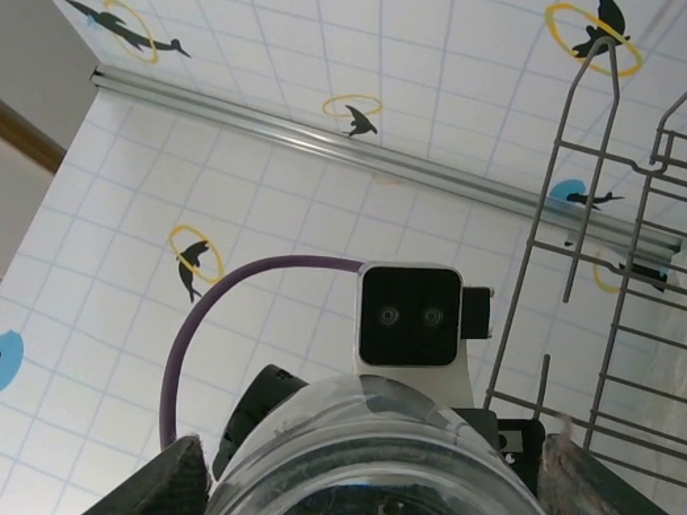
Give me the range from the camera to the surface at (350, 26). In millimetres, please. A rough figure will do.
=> 572
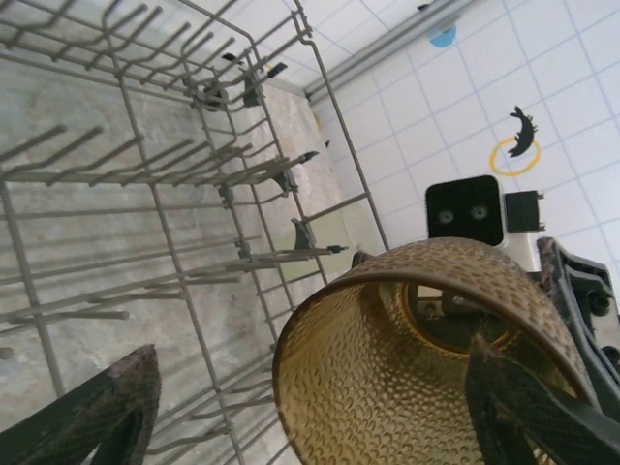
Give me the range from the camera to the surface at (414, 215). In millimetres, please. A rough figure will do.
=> 760
